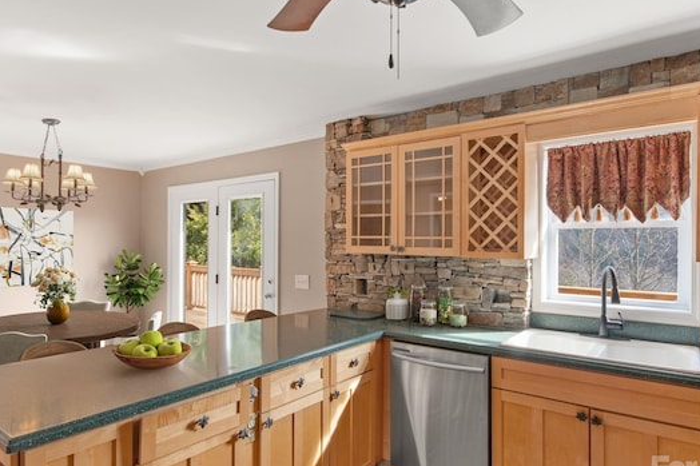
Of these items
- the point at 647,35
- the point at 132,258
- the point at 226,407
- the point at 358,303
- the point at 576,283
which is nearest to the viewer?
the point at 226,407

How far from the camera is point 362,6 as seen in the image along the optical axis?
2.00 metres

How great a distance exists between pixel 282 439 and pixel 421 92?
2.35 m

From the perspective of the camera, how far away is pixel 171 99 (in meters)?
3.30

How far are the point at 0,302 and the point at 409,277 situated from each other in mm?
4361

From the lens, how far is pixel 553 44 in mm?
2349

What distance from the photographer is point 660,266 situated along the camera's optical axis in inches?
99.2

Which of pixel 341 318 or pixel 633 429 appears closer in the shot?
pixel 633 429

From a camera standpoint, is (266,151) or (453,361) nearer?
(453,361)

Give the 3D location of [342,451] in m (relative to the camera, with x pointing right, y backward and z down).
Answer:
(-0.04, -2.42, 1.21)

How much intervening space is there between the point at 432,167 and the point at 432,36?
91 centimetres

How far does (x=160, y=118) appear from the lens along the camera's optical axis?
3.77 m

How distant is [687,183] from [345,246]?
224 centimetres

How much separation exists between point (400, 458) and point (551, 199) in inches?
71.4

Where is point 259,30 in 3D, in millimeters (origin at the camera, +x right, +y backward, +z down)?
(-442, -2254, -999)

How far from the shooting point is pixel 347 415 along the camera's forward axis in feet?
8.08

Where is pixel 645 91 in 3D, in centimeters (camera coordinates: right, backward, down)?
(158, -237, -75)

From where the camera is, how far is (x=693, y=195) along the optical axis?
227cm

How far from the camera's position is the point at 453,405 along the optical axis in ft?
7.89

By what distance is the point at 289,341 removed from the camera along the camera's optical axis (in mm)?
2416

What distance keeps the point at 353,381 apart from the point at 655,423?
1450 mm

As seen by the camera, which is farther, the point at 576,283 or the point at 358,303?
the point at 358,303

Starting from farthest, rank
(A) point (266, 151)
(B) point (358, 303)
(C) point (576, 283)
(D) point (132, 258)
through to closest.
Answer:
(D) point (132, 258) > (A) point (266, 151) > (B) point (358, 303) > (C) point (576, 283)
